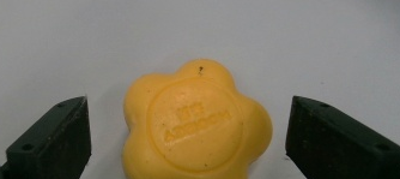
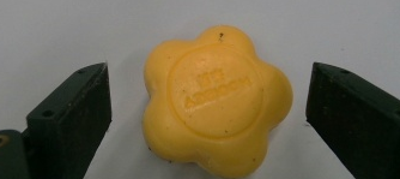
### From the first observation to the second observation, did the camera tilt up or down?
down

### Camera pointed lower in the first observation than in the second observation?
no

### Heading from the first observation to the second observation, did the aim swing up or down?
down

